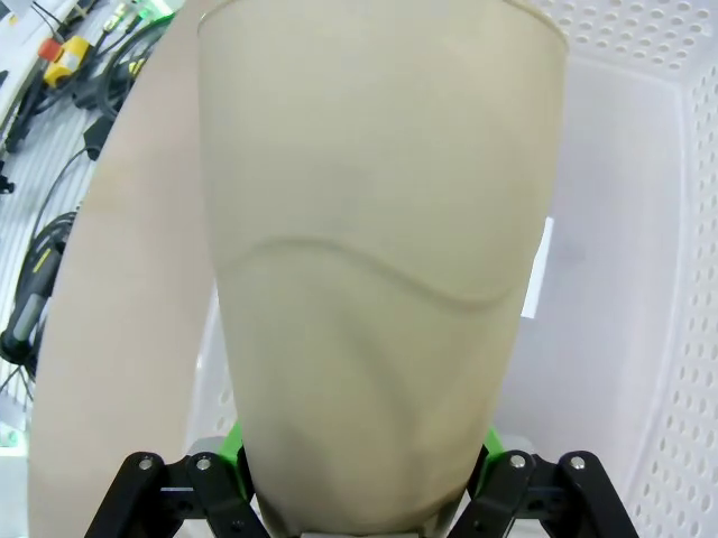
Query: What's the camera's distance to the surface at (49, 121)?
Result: The surface at (49, 121) has a depth from the camera of 52.7 cm.
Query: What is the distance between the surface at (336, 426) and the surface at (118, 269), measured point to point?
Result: A straight line from the surface at (336, 426) to the surface at (118, 269) would be 24.1 cm long.
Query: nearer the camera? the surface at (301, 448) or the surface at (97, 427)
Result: Of the two, the surface at (301, 448) and the surface at (97, 427), the one nearest the camera is the surface at (301, 448).
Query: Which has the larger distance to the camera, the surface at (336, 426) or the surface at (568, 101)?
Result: Of the surface at (336, 426) and the surface at (568, 101), the camera is farther from the surface at (568, 101).
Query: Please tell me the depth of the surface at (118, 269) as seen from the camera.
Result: The distance between the lens and the surface at (118, 269) is 24.8 cm.
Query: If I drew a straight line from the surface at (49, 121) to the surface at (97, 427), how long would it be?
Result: In the real scene, the surface at (49, 121) and the surface at (97, 427) are separated by 61.3 cm, point to point.
